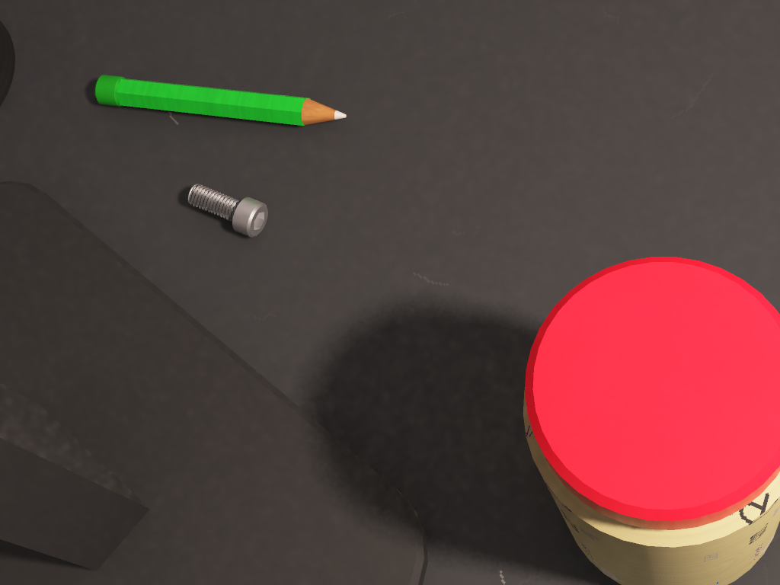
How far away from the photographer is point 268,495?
1.308ft

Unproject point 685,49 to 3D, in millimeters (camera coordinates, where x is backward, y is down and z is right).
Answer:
(-430, -81, 99)

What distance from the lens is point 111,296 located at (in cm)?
43.4

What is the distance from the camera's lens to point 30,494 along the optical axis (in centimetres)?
34.5

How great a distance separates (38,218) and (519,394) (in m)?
0.180

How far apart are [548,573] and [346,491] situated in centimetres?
6.5

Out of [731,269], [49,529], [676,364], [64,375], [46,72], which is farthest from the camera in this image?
[46,72]

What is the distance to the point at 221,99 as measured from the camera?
0.452 metres

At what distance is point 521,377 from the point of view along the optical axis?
0.404m

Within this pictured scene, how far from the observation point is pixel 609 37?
43.8 cm

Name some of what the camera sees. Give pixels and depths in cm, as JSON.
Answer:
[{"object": "jar", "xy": [660, 420], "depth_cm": 27.1}, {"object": "bolt", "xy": [231, 209], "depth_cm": 43.7}]

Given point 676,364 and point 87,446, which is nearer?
point 676,364

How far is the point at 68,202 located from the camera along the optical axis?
1.518 ft

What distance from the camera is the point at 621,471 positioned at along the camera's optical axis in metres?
0.269

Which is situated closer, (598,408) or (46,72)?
(598,408)

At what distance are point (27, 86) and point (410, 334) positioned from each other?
0.183 metres

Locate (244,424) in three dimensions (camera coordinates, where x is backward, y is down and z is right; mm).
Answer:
(-408, 42, -46)

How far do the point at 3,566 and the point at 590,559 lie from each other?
0.609ft
